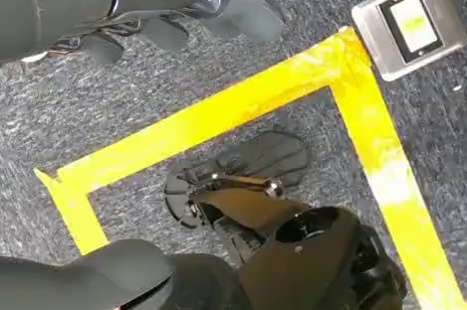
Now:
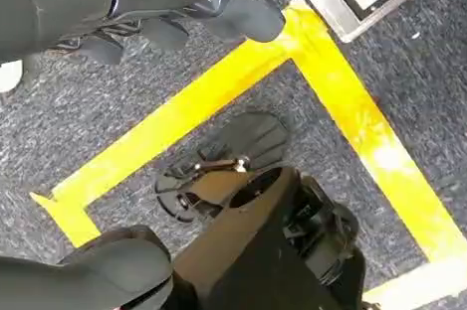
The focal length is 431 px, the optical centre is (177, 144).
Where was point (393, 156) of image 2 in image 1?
[408, 201]
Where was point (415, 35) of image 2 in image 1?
[457, 87]
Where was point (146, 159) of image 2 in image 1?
[161, 158]
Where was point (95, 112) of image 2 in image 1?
[117, 100]
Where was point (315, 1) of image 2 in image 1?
[364, 34]
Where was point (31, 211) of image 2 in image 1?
[31, 186]
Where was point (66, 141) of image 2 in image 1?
[82, 124]
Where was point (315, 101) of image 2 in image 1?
[342, 133]
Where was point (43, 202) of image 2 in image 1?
[46, 180]
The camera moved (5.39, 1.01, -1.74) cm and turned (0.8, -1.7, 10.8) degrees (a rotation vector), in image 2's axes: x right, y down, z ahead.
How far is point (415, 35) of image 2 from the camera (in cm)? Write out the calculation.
In image 1: (457, 87)
Lens distortion: small
Without the rotation = (457, 87) rotated by (-0.8, 1.7, -10.8) degrees = (459, 39)
Shift in x = 459 - 415 = 44 px
Pixels from centre = 459 - 177 = 282 px
Depth = (focal length · move right - pixels from centre · move ahead) / shift = (431 · 5.39 - 282 · (-1.74)) / 44 = (2323.09 - (-490.68)) / 44 = 2813.77 / 44 = 63.9 cm
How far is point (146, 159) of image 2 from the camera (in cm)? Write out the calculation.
In image 1: (161, 158)
Lens distortion: small
Without the rotation = (161, 158) rotated by (-0.8, 1.7, -10.8) degrees = (177, 166)
Shift in x = 177 - 146 = 31 px
Pixels from centre = 177 - 177 = 0 px
Depth = (focal length · move right - pixels from centre · move ahead) / shift = (431 · 5.39 - 0 · (-1.74)) / 31 = (2323.09 - 0) / 31 = 2323.09 / 31 = 74.9 cm
